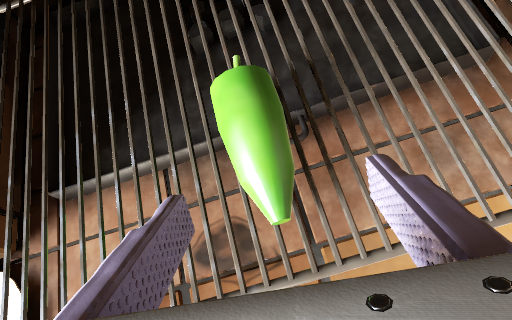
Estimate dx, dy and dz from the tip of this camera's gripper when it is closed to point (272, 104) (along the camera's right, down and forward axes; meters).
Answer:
(0.001, -0.060, 0.067)

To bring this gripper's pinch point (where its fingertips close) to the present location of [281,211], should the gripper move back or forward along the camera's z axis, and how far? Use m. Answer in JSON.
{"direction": "forward", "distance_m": 0.048}

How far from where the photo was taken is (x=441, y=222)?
0.101 meters

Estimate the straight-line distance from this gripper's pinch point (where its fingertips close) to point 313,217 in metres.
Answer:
0.323

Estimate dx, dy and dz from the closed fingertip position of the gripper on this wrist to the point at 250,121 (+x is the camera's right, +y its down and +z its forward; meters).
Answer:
(-0.015, -0.047, 0.057)

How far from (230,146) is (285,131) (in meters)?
0.042

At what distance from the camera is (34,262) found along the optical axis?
554 millimetres

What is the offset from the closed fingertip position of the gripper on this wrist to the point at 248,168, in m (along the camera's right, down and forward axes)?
(-0.016, -0.013, 0.052)

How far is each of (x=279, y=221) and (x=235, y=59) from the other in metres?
0.139

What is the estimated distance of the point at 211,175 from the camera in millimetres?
550

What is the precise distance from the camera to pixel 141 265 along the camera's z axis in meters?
0.128

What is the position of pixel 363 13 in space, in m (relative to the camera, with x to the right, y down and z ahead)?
(0.191, -0.260, 0.605)

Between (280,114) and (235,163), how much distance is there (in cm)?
5.0

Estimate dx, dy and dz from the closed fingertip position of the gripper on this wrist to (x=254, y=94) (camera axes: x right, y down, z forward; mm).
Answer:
(-12, -67, 64)

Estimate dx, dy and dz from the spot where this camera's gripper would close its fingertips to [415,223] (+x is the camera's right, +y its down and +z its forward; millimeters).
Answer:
(42, 2, -71)

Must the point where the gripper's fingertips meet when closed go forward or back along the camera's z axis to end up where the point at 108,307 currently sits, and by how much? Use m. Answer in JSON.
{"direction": "back", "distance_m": 0.081}

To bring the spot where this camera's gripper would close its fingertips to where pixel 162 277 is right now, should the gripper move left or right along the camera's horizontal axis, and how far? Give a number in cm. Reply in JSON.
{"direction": "left", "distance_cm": 5.0}

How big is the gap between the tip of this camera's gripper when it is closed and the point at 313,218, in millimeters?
322

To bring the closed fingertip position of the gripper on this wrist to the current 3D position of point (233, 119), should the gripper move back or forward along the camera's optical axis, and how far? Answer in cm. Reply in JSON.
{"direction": "forward", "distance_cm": 6.2}

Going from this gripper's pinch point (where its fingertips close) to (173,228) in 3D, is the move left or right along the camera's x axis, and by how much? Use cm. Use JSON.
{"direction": "left", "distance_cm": 5.0}
